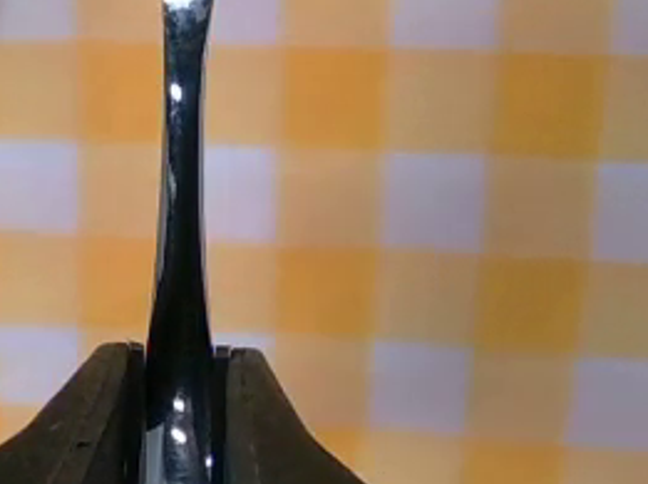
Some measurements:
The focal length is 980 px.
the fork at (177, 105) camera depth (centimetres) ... 12.6
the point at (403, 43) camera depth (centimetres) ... 24.0
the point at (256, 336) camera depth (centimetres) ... 25.9
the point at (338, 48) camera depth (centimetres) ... 24.1
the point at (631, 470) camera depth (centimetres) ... 26.6
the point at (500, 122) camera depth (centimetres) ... 24.5
